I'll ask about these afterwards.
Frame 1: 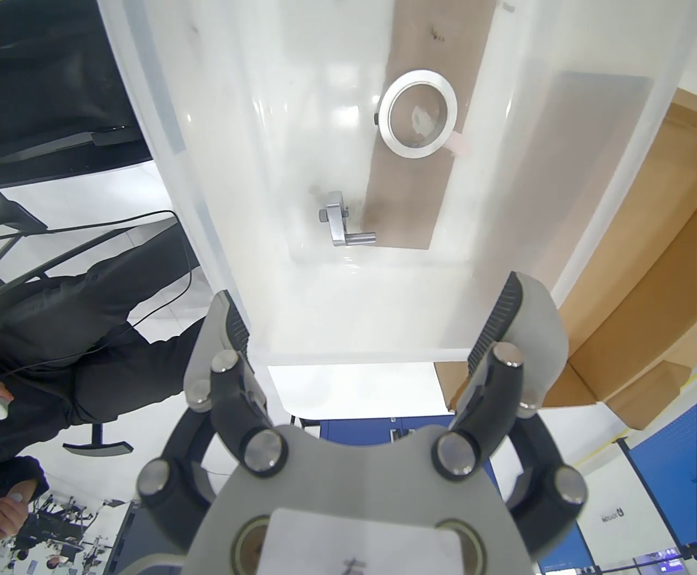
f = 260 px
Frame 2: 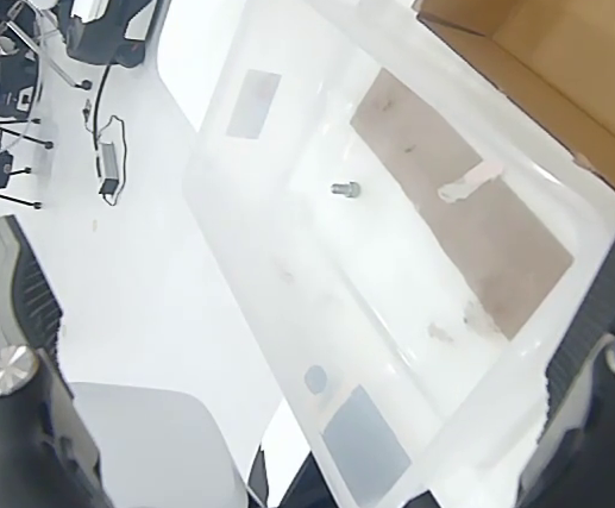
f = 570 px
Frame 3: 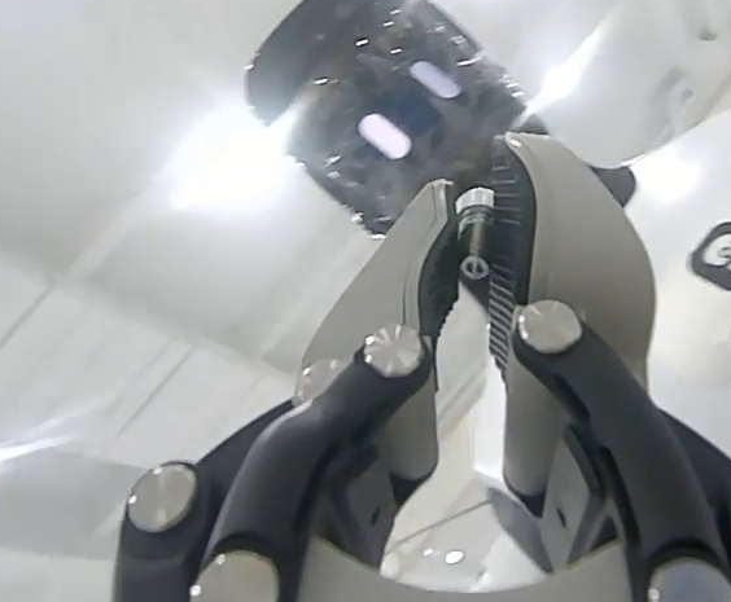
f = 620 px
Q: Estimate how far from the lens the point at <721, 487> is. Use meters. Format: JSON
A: {"estimate_m": 0.076}
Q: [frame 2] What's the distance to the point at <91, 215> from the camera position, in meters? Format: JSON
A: {"estimate_m": 3.053}
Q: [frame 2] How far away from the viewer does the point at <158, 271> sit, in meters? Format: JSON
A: {"estimate_m": 2.404}
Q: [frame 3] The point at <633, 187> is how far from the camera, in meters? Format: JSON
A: {"estimate_m": 0.330}
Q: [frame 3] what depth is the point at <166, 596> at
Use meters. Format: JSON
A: {"estimate_m": 0.072}
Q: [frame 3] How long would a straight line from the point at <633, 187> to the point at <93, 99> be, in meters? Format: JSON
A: {"estimate_m": 3.976}
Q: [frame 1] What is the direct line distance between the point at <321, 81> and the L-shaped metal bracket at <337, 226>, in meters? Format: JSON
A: {"estimate_m": 0.091}
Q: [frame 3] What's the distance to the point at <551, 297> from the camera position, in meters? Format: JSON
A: {"estimate_m": 0.098}
